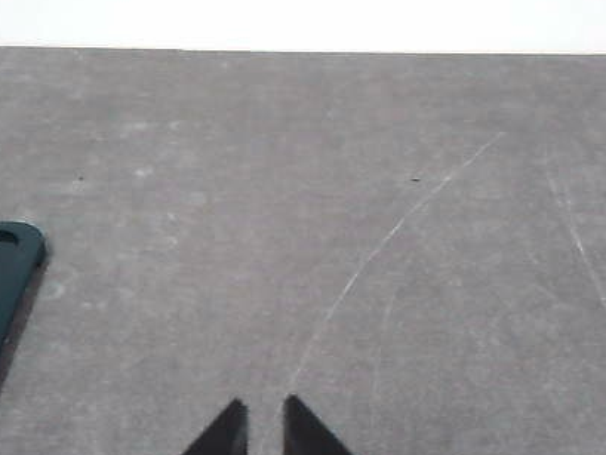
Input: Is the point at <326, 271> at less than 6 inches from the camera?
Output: no
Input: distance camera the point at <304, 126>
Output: Roughly 54.2 centimetres from the viewpoint.
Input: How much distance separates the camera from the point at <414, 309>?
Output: 34.3 centimetres or so.
